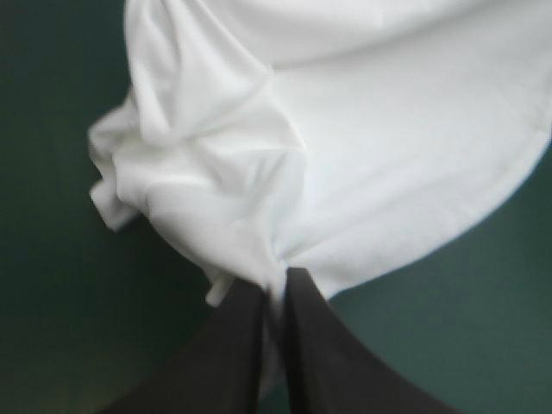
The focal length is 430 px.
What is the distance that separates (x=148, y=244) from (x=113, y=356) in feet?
0.260

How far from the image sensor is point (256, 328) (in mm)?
90

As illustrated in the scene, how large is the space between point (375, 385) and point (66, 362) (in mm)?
294

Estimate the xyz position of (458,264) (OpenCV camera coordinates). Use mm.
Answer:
(135, 57, 313)

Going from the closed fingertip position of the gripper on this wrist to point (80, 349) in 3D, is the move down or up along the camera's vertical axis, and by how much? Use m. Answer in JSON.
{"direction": "down", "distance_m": 0.082}

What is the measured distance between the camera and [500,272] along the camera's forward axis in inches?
12.26

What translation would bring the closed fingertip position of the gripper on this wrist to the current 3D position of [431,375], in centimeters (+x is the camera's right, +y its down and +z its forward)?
(10.6, 9.7, 17.2)

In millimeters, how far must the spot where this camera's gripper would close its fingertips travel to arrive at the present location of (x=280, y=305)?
15

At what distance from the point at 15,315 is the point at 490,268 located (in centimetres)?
34.1

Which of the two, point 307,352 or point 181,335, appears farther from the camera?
point 181,335

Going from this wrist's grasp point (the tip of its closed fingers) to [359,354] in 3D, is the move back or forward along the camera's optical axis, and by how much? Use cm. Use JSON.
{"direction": "back", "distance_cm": 4.5}

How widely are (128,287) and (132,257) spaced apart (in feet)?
0.071

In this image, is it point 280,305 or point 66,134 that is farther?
point 66,134

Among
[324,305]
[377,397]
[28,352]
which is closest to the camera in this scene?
[377,397]

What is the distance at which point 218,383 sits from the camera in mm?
66

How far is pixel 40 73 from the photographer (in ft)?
1.175

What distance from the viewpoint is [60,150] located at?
0.339 metres

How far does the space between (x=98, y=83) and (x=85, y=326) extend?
0.192m

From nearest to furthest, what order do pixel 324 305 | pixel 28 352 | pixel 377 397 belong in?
pixel 377 397, pixel 324 305, pixel 28 352

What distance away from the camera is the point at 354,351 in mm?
76

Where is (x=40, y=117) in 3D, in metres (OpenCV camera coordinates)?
(-0.186, -0.055, 0.347)

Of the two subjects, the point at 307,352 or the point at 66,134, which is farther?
the point at 66,134

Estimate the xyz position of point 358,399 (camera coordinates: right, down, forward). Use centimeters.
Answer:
(1.2, 3.0, 6.1)

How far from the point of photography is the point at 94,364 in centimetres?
29.6

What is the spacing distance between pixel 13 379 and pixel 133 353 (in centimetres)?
8.2

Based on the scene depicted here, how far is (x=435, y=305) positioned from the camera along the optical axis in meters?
0.304

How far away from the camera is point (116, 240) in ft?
1.045
